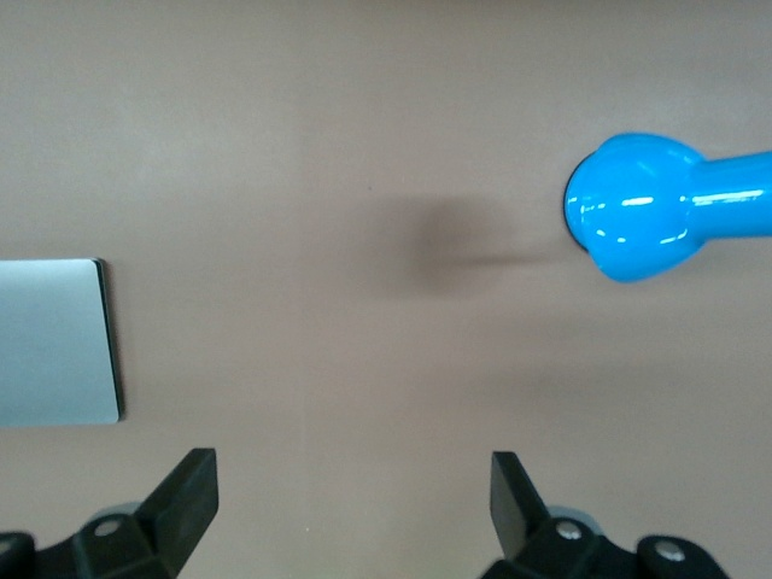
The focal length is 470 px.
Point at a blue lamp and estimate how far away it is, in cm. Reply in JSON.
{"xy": [658, 209], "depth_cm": 32.3}
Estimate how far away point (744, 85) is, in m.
0.567
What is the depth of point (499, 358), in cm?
61.2
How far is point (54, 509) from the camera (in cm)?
62.0
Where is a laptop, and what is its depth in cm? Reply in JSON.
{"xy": [54, 344], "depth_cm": 57.5}
